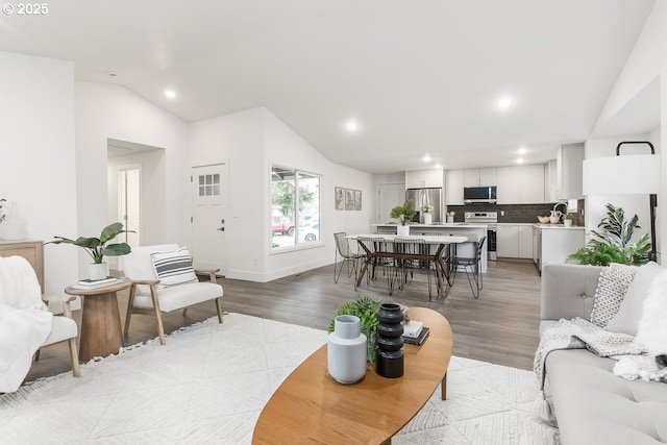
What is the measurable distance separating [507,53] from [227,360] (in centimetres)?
428

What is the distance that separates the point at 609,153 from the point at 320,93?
4.49 m

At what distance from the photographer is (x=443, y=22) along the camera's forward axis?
138 inches

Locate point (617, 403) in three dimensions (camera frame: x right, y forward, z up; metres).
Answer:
(1.00, 1.17, -0.64)

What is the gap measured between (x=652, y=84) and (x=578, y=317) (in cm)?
241

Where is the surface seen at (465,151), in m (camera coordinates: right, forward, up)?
(2.50, 6.29, 1.35)

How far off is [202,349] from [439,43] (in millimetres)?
3995

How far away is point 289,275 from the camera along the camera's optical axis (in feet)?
19.5

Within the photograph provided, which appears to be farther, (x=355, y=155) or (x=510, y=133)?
(x=355, y=155)

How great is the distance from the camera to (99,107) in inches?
191

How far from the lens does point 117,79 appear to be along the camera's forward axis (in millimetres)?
4754

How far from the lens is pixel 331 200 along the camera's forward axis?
292 inches

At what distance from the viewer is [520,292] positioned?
4598 mm

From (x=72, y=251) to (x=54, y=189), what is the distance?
76 centimetres

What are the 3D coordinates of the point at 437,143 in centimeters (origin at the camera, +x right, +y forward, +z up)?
(189, 603, 144)

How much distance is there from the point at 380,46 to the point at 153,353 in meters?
3.93

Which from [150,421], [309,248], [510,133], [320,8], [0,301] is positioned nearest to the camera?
[150,421]

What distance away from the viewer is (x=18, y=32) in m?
3.16

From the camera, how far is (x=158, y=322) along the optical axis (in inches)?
111

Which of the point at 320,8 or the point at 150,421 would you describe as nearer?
the point at 150,421

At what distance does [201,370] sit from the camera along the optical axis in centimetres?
237

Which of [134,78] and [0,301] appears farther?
[134,78]

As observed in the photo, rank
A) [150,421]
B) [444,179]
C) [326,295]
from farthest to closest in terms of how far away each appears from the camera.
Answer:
[444,179], [326,295], [150,421]
